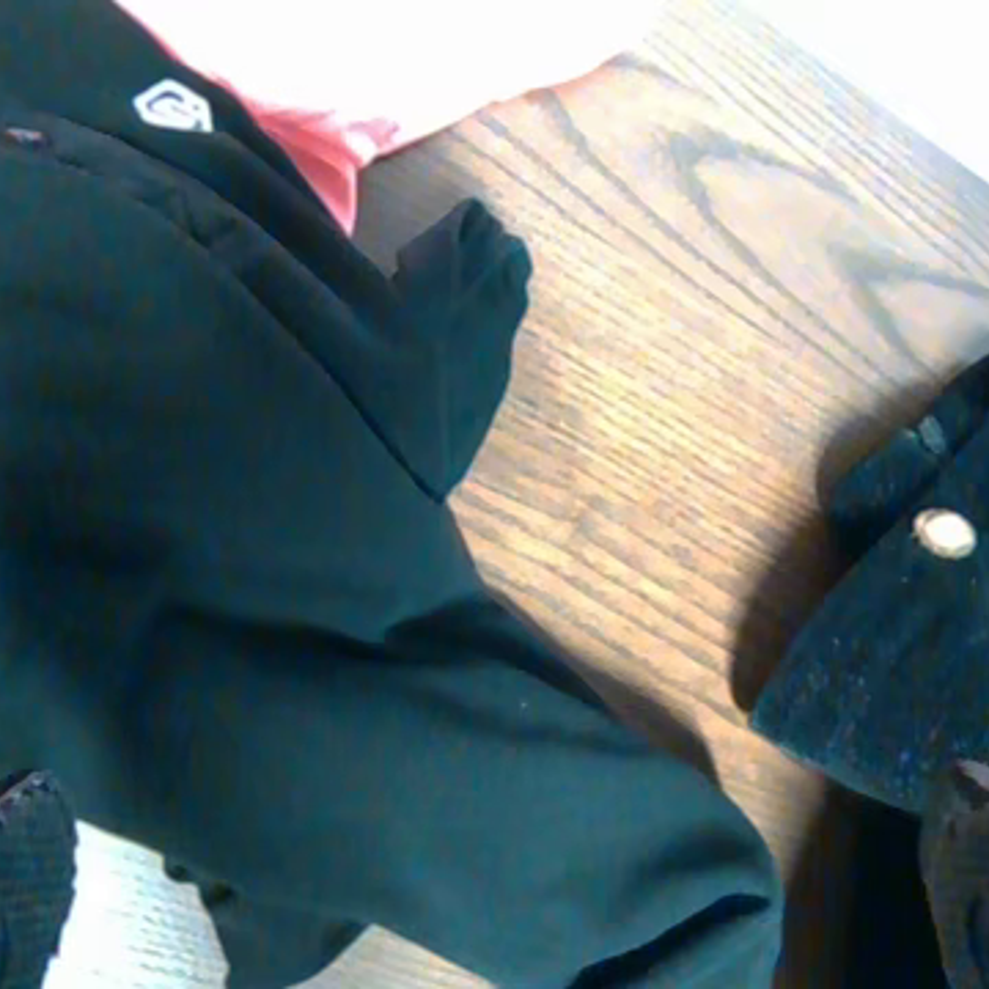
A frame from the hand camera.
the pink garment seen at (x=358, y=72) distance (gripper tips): 30.6 centimetres
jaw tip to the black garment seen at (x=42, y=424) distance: 15.6 centimetres
